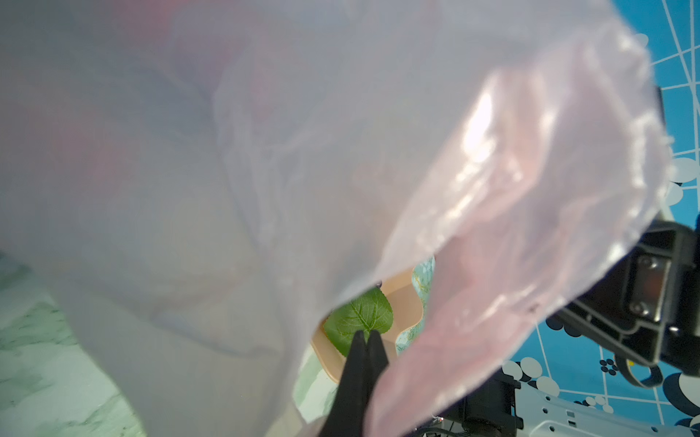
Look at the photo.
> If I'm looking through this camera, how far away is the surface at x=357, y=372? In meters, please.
about 0.06 meters
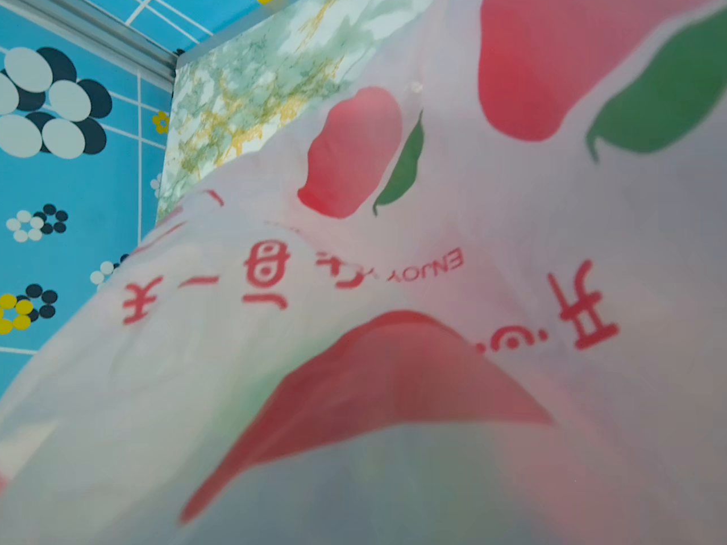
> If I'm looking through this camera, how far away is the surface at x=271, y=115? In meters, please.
about 0.37 meters
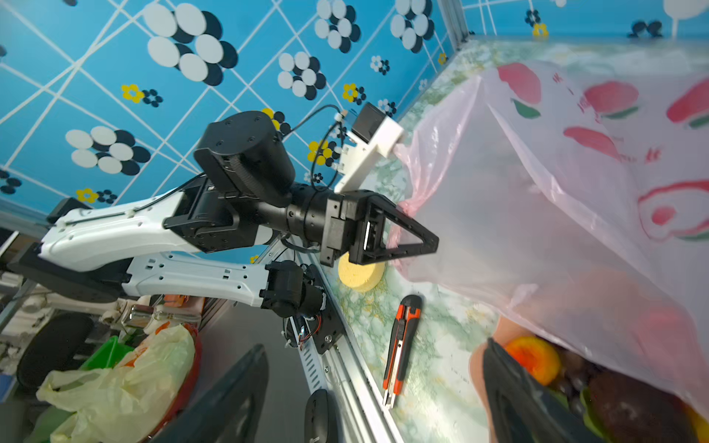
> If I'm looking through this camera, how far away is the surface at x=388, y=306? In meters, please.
about 0.47 meters
